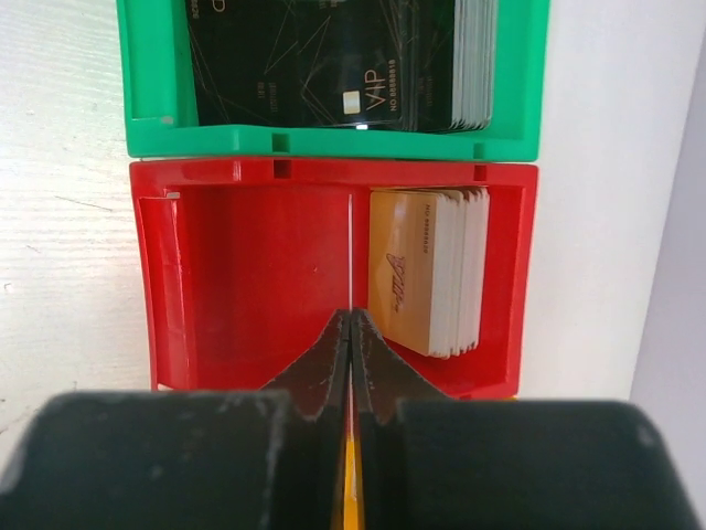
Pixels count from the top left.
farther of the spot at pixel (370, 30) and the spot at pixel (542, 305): the spot at pixel (542, 305)
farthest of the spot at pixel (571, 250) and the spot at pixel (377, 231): the spot at pixel (571, 250)
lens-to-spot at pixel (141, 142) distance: 18 cm
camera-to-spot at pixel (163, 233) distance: 19 cm
